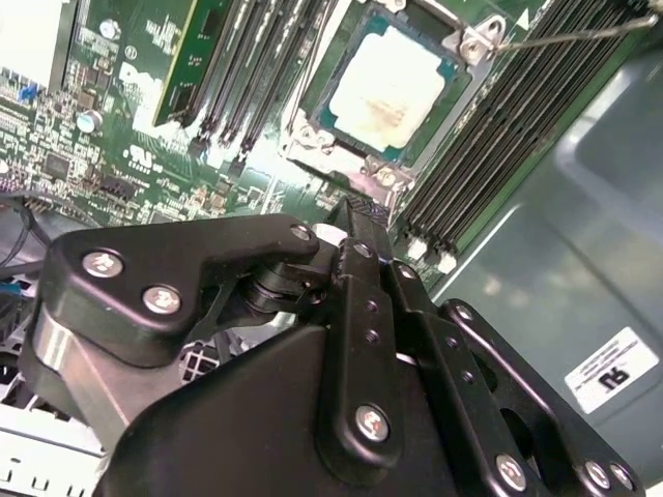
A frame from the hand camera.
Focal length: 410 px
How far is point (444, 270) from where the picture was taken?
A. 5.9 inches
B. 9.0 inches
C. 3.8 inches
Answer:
B.
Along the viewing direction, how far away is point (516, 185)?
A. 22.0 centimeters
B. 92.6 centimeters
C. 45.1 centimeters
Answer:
A.
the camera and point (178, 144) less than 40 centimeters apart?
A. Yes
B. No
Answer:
A.
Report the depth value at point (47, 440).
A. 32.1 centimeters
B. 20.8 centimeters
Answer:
B.
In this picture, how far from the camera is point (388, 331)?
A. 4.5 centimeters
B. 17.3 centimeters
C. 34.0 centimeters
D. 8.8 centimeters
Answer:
D.
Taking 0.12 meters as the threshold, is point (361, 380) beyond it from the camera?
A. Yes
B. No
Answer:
B.
